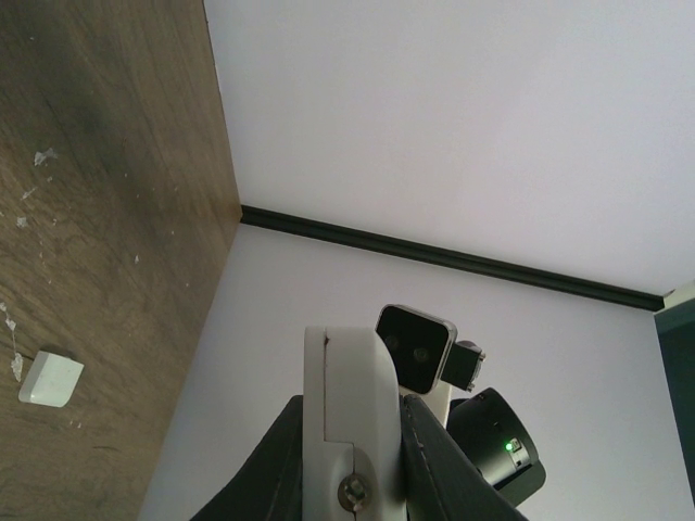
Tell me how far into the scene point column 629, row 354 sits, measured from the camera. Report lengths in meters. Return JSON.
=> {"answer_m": 0.893}
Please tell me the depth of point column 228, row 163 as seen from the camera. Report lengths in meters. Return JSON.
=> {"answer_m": 0.694}
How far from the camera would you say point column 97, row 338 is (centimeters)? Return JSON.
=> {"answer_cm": 39.4}
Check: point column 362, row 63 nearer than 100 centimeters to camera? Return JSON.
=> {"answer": true}
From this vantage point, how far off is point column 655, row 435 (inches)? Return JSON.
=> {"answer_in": 32.3}
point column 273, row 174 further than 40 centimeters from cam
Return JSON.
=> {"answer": true}
